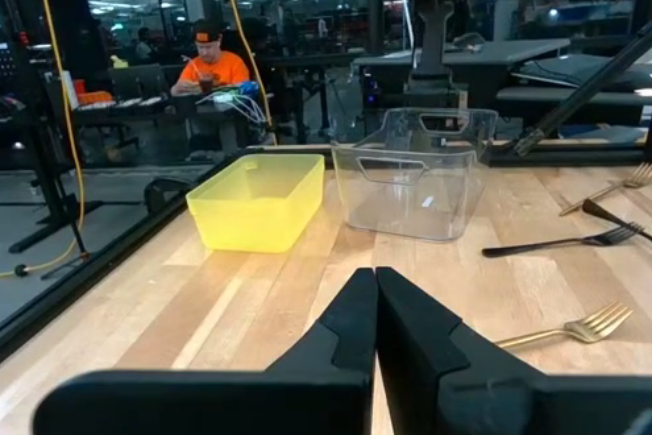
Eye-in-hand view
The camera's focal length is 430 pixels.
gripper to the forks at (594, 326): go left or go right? right
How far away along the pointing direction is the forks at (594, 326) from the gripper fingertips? 0.190 metres
